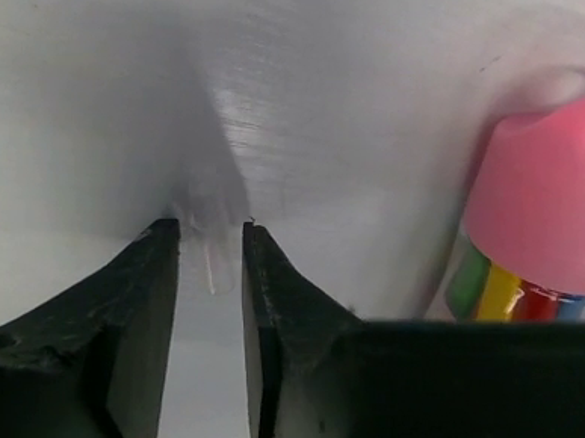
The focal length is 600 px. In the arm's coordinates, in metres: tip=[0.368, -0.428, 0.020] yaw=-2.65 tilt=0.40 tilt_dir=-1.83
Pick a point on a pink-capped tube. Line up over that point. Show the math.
Pink-capped tube: at (561, 200)
Going straight down, the gripper lands at: (201, 227)
Gap right in the image ≈ 0.073 m
Gap up in the image ≈ 0.019 m
Image right, in the arm's axes = (cos(yaw), sin(yaw)) = (cos(-2.65), sin(-2.65)) = (-0.882, -0.472)
Image up, in the arm's axes = (-sin(yaw), cos(yaw)) = (0.472, -0.882)
Move = gap right * image right + gap up * image up = 0.073 * (-0.882, -0.472) + 0.019 * (0.472, -0.882) = (-0.055, -0.051) m
Target = tip + move = (0.368, -0.428) + (-0.055, -0.051) = (0.313, -0.479) m
Distance to move = sqrt((-0.055)^2 + (-0.051)^2) = 0.075 m
Lined up before moving (within 0.02 m)? 0.075 >= 0.02, so no
